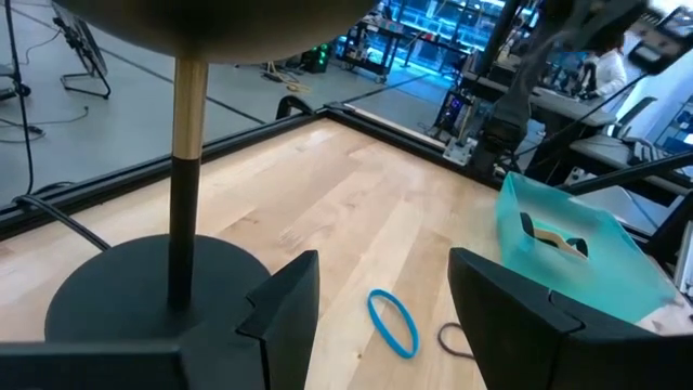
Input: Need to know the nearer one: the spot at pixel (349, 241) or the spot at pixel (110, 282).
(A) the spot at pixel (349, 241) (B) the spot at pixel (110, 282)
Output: (B)
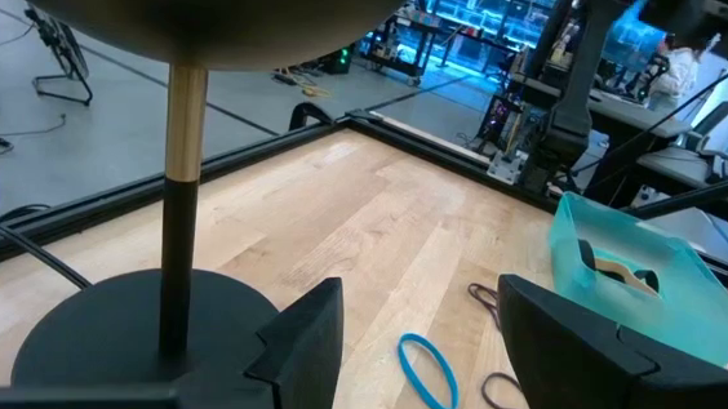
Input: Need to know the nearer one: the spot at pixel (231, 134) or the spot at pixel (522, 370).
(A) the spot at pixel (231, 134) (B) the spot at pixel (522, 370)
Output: (B)
